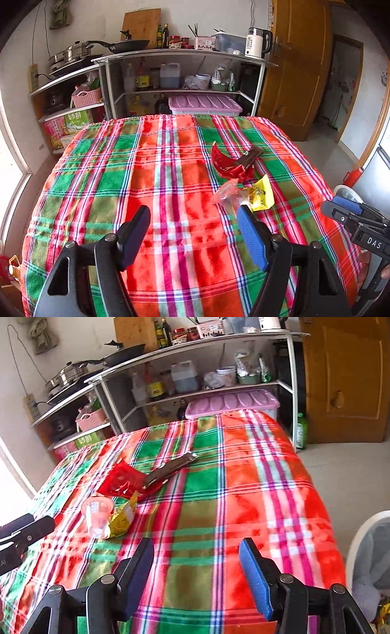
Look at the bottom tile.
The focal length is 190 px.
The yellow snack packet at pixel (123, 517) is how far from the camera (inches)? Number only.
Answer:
7.5
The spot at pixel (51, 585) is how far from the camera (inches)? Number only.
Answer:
6.2
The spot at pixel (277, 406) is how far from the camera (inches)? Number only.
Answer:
35.2
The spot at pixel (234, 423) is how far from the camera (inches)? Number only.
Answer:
13.5
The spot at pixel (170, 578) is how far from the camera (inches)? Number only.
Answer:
5.9
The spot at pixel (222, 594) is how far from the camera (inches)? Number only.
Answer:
5.0
